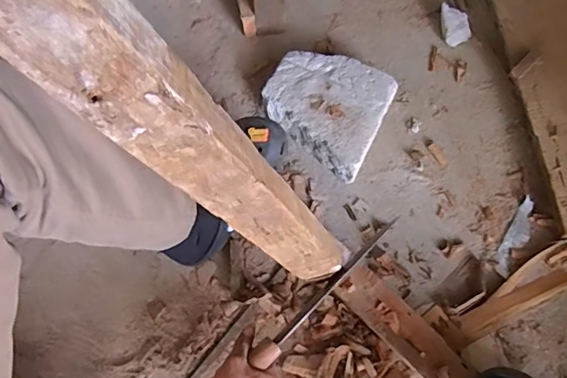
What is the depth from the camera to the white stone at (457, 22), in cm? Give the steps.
Edge pixels: (444, 2), (455, 47)
Actual size across the view ≈ 8.7 cm
Apparent size = √((455 - 444)² + (47 - 2)²) = 46 px
Focal length ≈ 470 px
Depth = focal length × actual size / apparent size = 470 × 8.7 / 46 = 88.9 cm
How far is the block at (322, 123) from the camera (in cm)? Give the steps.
Edge pixels: (266, 81), (377, 135)
Actual size across the view ≈ 21.0 cm
Apparent size = √((377 - 266)² + (135 - 81)²) = 123 px
Depth = focal length × actual size / apparent size = 470 × 21.0 / 123 = 80.2 cm
